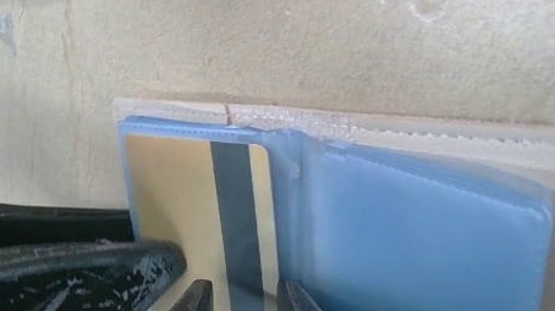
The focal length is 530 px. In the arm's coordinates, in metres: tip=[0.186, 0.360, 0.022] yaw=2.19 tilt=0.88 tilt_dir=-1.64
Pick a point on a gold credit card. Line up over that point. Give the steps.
Gold credit card: at (199, 178)
Where the gripper would land: (260, 281)
Offset right in the image ≈ -0.022 m
Offset up in the image ≈ 0.027 m
Image right, in the arm's axes = (cos(yaw), sin(yaw)) = (cos(2.19), sin(2.19)) = (-0.580, 0.814)
Image up, in the arm's axes = (-sin(yaw), cos(yaw)) = (-0.814, -0.580)
Move = offset right × image right + offset up × image up = -0.022 × (-0.580, 0.814) + 0.027 × (-0.814, -0.580) = (-0.009, -0.034) m
Target = tip + move = (0.186, 0.360) + (-0.009, -0.034) = (0.177, 0.326) m
Length of the move = √((-0.009)² + (-0.034)²) = 0.035 m
Lined up already (within 0.02 m)? 0.035 ≥ 0.02, so no
